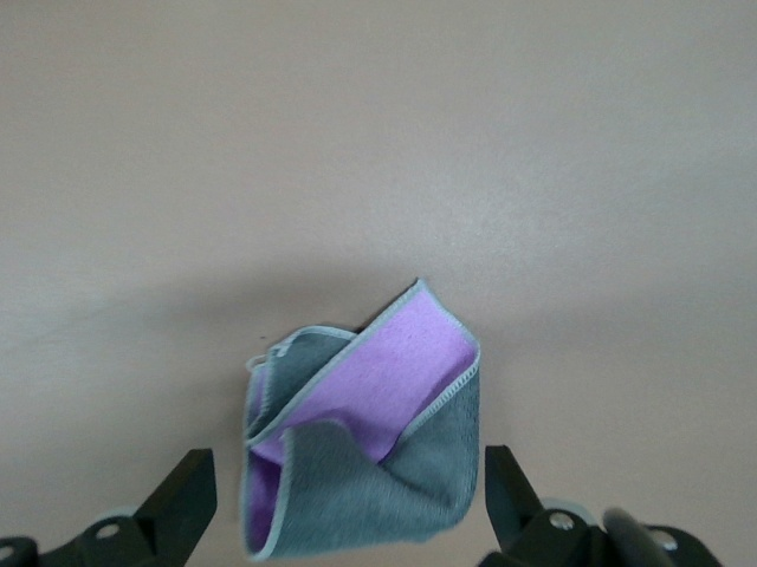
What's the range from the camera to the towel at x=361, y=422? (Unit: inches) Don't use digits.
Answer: Eleven inches
